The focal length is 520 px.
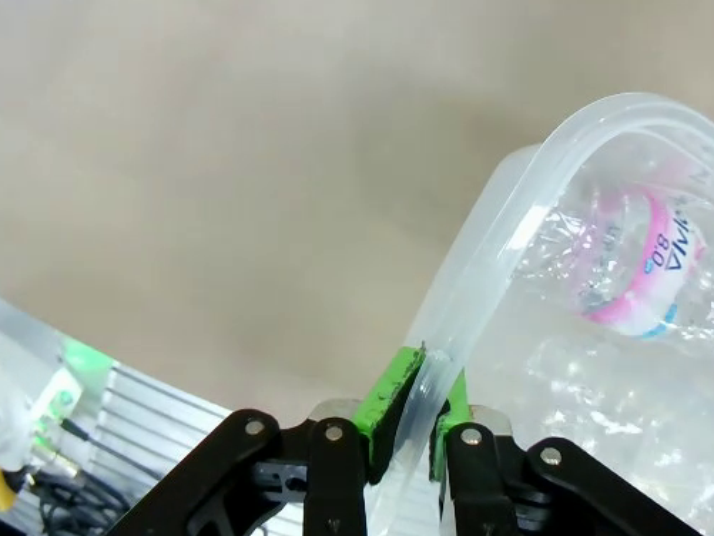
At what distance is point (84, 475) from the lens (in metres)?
0.498

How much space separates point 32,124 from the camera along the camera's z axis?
0.299 metres

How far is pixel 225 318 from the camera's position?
0.353 m

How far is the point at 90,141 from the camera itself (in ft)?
1.007

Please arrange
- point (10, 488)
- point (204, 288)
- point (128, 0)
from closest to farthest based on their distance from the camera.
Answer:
point (128, 0) < point (204, 288) < point (10, 488)

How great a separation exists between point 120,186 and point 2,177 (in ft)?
0.328

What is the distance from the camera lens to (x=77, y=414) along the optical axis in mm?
514

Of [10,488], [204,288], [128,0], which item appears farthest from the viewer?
[10,488]

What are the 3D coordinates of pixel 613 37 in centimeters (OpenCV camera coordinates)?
(17.8, -16.1, 30.5)

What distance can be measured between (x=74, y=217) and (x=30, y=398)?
0.232 meters

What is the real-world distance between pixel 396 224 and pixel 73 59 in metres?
0.247

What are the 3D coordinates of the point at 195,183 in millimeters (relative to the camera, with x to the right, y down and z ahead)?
(-105, -54, 322)

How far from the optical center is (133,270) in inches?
13.29

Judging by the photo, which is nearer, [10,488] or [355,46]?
[355,46]

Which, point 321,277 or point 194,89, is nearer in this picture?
point 194,89

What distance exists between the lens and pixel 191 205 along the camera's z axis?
1.070 ft

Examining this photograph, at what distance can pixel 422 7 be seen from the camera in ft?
0.967

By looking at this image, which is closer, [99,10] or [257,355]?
[99,10]

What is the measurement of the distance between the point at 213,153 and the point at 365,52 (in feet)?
0.378

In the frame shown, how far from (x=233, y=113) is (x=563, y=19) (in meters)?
0.228

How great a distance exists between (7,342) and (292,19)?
411 mm

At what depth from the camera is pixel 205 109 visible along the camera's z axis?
307mm

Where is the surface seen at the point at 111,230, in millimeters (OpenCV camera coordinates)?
(-168, -25, 327)
